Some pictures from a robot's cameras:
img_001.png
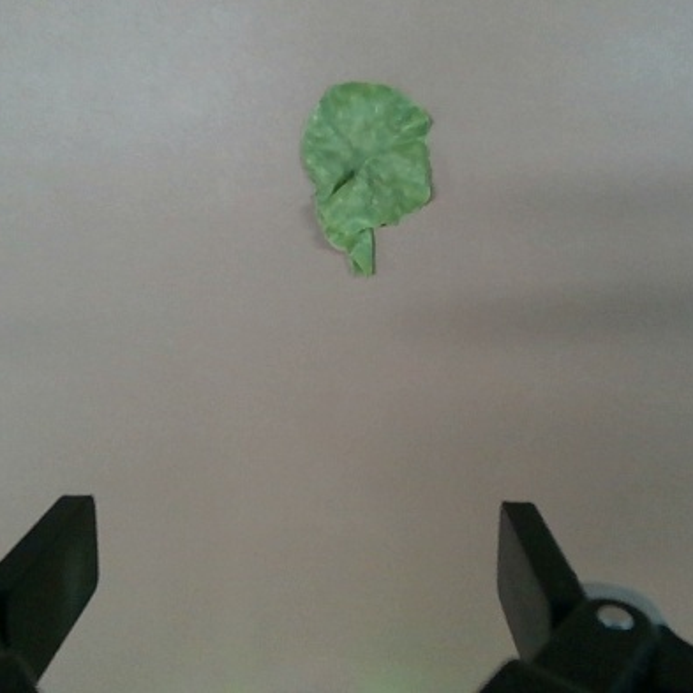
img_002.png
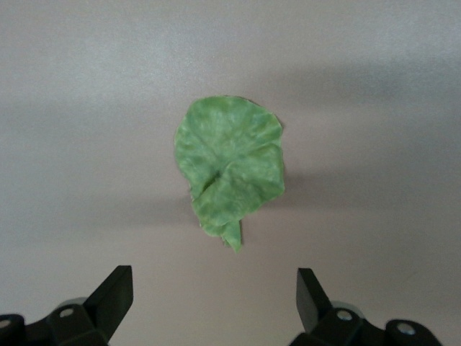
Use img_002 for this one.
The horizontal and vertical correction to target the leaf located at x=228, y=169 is 0.6 cm right and 6.0 cm up.
